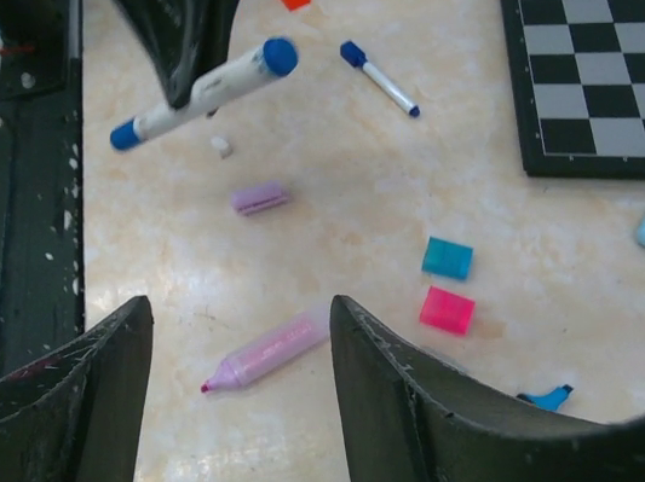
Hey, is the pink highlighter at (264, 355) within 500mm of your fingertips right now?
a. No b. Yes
b
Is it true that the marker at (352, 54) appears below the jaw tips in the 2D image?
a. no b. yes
a
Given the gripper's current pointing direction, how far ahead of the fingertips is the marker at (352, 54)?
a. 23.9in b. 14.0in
b
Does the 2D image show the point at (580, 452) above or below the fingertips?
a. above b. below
b
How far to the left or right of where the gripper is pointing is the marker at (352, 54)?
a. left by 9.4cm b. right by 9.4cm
b
